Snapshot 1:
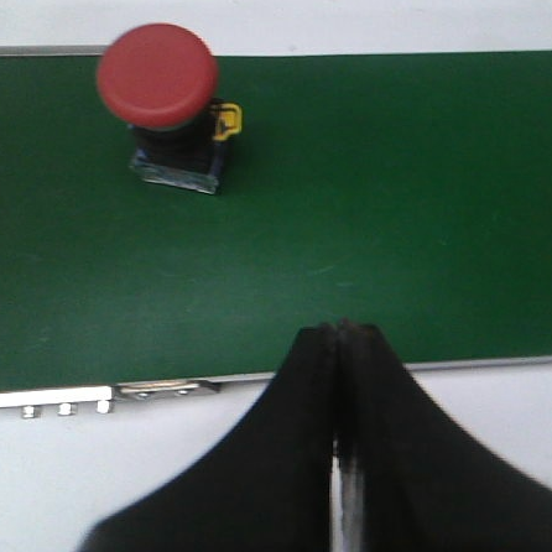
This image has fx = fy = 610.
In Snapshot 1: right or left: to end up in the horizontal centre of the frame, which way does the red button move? right
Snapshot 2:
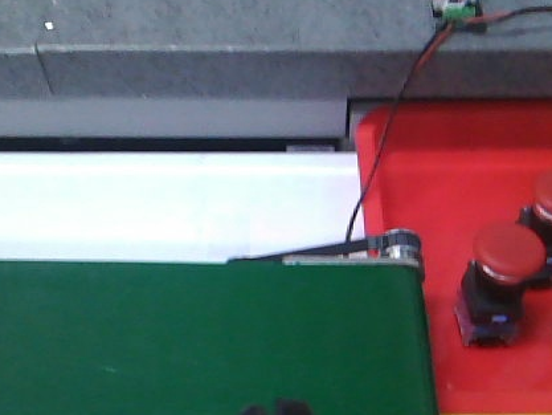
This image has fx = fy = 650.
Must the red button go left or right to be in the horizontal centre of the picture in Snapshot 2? left
